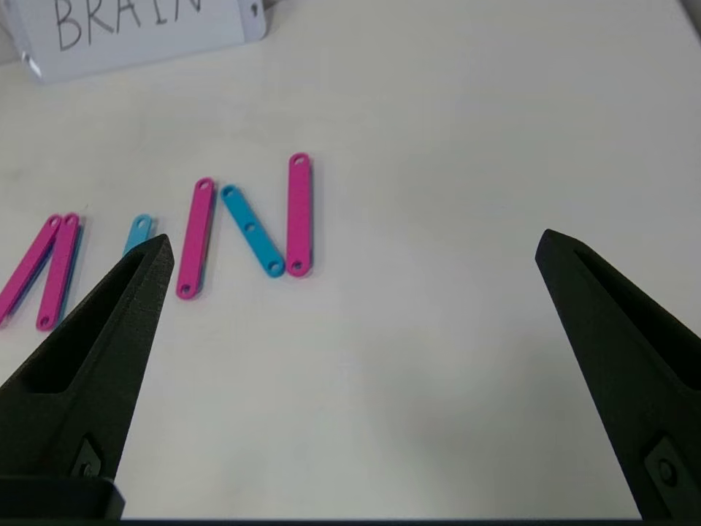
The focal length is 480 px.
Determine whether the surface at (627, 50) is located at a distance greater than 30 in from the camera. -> No.
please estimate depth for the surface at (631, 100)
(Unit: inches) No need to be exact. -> Maybe 16 in.
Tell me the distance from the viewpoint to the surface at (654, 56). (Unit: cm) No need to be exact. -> Around 43 cm.
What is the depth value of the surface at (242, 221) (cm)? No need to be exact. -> I'd say 42 cm.
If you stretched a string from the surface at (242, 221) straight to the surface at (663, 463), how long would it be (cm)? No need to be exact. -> ~38 cm
